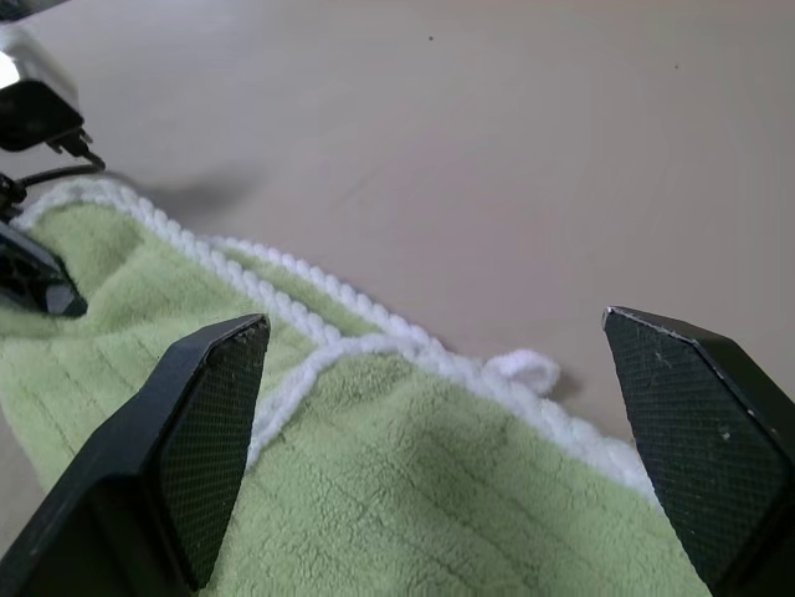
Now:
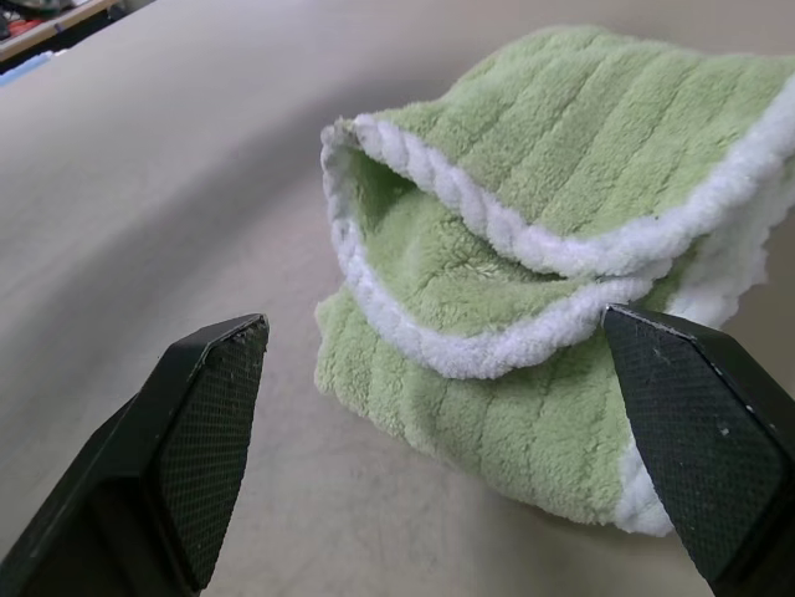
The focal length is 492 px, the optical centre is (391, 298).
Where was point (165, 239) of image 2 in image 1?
hidden
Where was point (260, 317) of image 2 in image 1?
on the gripper
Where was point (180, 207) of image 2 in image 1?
hidden
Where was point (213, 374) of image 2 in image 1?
on the gripper
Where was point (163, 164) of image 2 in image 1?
hidden
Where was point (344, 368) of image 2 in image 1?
hidden
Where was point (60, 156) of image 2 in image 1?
out of view
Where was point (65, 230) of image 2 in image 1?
out of view
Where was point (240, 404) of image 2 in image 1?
on the gripper
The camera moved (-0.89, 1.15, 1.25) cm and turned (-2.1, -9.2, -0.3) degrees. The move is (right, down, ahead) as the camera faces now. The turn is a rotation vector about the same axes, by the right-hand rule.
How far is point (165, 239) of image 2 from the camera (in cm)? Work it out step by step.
Match in image 1: hidden, so can't triangulate
Depth ≈ 26.4 cm
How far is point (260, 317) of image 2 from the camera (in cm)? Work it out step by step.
Match in image 1: it moves with the camera, so can't triangulate
Depth ≈ 9.9 cm
